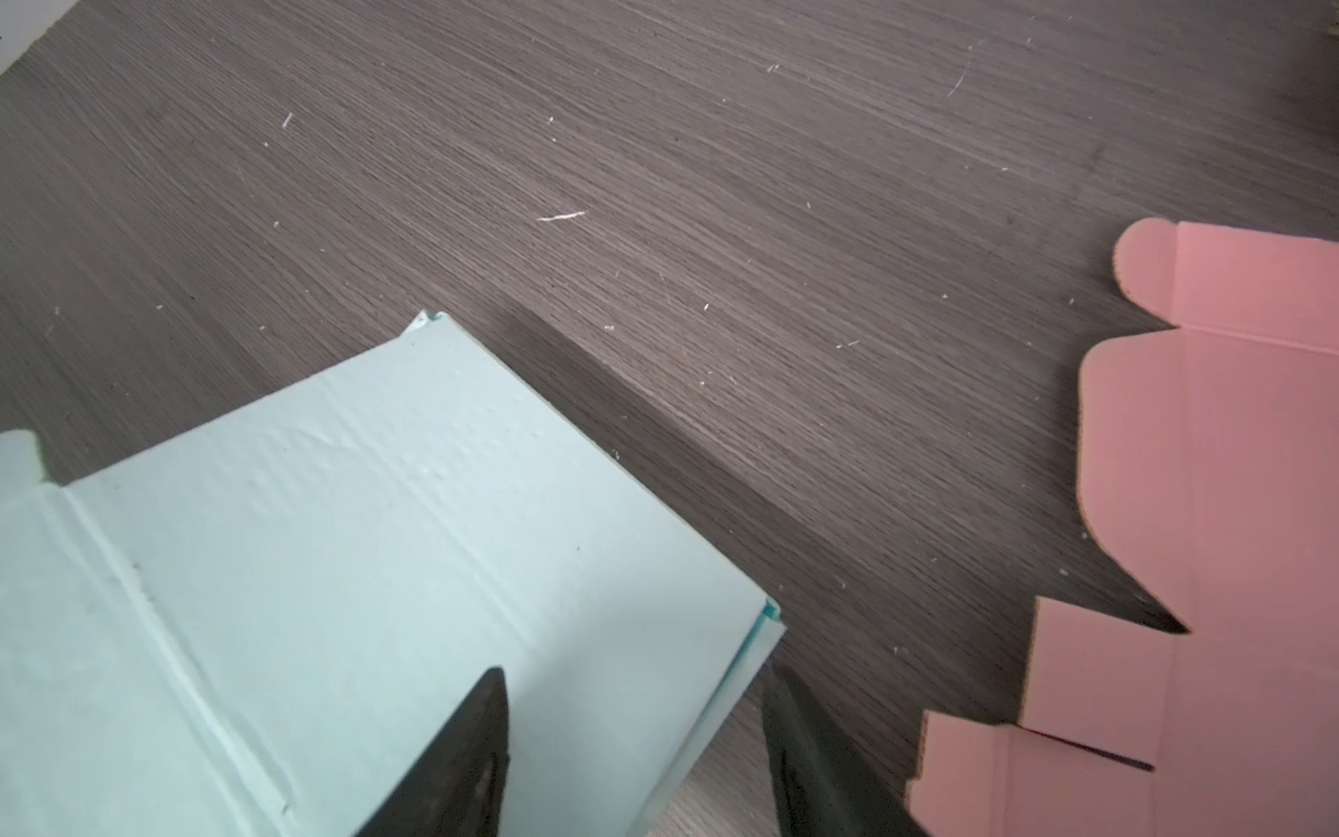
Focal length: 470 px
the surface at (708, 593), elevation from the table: 5.0 cm
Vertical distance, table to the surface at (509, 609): 6.8 cm
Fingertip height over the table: 7.8 cm
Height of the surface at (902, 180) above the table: 0.0 cm
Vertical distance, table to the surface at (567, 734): 7.4 cm
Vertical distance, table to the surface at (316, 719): 8.7 cm
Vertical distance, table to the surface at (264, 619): 8.6 cm
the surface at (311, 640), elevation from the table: 8.4 cm
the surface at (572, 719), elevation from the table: 7.3 cm
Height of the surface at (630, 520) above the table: 4.9 cm
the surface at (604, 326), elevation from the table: 0.0 cm
